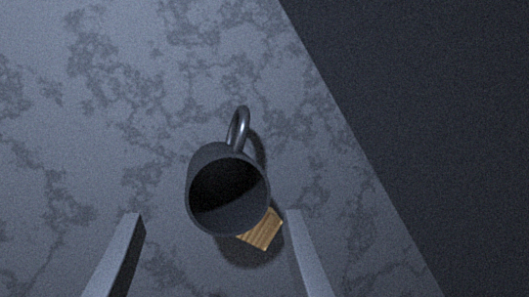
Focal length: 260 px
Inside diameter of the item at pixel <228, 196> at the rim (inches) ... 2.6
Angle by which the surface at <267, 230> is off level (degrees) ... 0
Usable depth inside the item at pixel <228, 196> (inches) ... 3.2
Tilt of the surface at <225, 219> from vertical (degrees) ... 0
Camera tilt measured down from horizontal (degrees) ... 72
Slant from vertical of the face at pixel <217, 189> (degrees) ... 90
